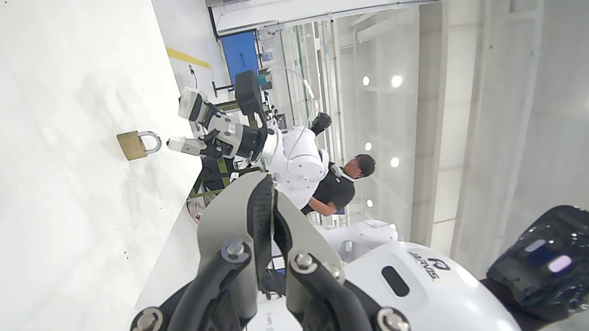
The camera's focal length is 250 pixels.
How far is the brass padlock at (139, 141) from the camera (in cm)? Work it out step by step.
Actual span ~ 4.3 cm
Edge pixels: (137, 131), (143, 157)
Span in pixels = sqrt((143 - 137)**2 + (157 - 131)**2) = 27 px
Depth = focal length * actual span / span in pixels = 250 * 4.3 / 27 = 39.8 cm
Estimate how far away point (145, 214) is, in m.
0.438
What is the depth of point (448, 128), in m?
3.234
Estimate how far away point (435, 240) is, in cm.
400.8
